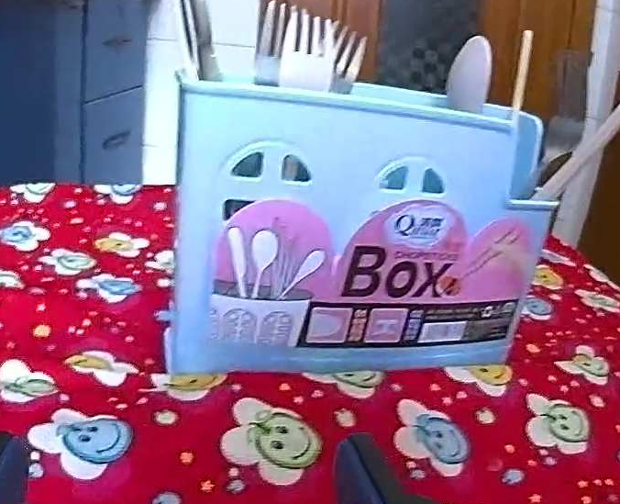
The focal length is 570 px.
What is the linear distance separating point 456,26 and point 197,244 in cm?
131.9

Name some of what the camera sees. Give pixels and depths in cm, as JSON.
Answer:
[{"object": "white spoon", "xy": [470, 72], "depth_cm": 23.3}, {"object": "light blue utensil box", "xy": [343, 234], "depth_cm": 23.6}]

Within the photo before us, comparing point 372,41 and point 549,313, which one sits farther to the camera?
point 372,41

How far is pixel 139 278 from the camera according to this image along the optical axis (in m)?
0.35

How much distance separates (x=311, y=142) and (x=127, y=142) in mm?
1253

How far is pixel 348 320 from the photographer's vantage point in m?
0.26

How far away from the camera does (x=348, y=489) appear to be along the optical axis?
0.346 ft

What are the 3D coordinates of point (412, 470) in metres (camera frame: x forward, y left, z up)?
(0.216, -0.044, -0.086)

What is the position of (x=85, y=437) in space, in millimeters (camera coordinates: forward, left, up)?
(193, 83, -70)

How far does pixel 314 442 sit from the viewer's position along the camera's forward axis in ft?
0.71

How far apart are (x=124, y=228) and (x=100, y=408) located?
224 mm

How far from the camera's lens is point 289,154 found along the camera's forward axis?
221 mm

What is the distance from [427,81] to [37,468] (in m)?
1.39

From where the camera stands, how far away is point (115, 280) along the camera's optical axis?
33.5cm

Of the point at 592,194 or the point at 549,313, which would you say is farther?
the point at 592,194

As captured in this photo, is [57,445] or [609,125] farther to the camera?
[609,125]

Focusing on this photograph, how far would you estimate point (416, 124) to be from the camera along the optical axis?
227mm

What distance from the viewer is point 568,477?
0.23m
